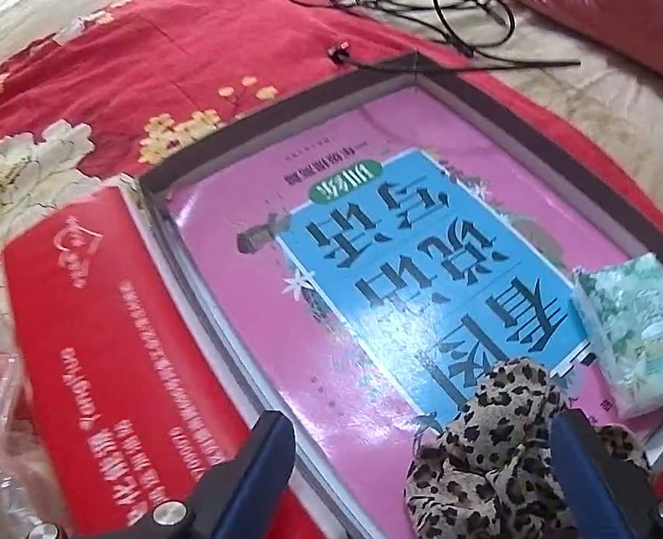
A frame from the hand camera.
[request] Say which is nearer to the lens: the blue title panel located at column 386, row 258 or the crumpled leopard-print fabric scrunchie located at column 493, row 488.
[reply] Of the blue title panel located at column 386, row 258 and the crumpled leopard-print fabric scrunchie located at column 493, row 488, the shallower in depth is the crumpled leopard-print fabric scrunchie.
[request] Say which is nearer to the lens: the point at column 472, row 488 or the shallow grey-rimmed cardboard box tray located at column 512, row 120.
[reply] Of the point at column 472, row 488 and the shallow grey-rimmed cardboard box tray located at column 512, row 120, the shallower in depth is the point at column 472, row 488.
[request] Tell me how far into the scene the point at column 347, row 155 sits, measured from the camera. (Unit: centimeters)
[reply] The point at column 347, row 155 is at a depth of 30.7 centimeters.
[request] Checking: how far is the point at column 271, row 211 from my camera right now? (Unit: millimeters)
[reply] The estimated depth of the point at column 271, row 211 from the camera is 284 millimeters.
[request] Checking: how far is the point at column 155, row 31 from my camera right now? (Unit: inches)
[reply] In this image, the depth of the point at column 155, row 31 is roughly 18.2 inches.
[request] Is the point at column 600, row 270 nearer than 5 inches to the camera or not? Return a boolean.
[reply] False
